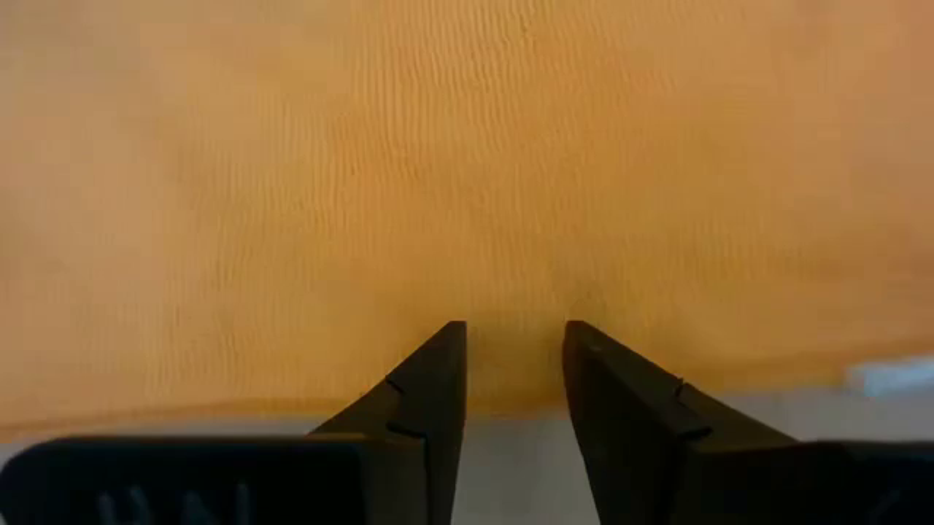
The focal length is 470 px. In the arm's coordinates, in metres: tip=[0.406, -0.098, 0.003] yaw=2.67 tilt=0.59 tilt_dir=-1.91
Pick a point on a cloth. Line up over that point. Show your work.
Cloth: pixel (313, 175)
Going straight down, the gripper lands at: (515, 351)
Offset right in the image ~ -0.055 m
Offset up in the image ~ 0.048 m
Image right, in the arm's axes = (cos(yaw), sin(yaw)) = (cos(2.67), sin(2.67)) = (-0.891, 0.454)
Image up, in the arm's axes = (-sin(yaw), cos(yaw)) = (-0.454, -0.891)
Move = offset right * image right + offset up * image up = -0.055 * (-0.891, 0.454) + 0.048 * (-0.454, -0.891) = (0.027, -0.068) m
Goal = tip + move = (0.406, -0.098) + (0.027, -0.068) = (0.433, -0.166) m
Distance to move = sqrt(0.027**2 + (-0.068)**2) = 0.073 m
Lined up to begin with (within 0.02 m)? 0.073 >= 0.02, so no
